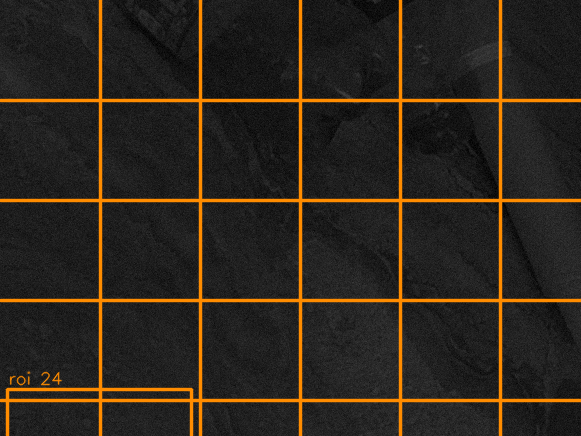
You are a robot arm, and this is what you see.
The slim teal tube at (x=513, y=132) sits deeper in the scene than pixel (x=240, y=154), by 7.7 centimeters.
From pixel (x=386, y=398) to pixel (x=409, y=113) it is 13.8 centimeters.
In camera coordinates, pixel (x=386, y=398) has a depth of 25.7 centimeters.
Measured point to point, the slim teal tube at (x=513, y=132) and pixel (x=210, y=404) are 22.1 centimeters apart.
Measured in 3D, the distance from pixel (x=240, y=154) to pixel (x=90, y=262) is 8.2 centimeters.
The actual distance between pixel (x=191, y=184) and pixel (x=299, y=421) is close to 10.0 centimeters.
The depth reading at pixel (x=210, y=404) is 21.1 centimeters.
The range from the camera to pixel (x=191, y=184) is 23.4 centimeters.
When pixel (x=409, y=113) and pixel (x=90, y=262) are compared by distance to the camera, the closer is pixel (x=90, y=262).
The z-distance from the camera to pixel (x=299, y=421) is 22.9 centimeters.
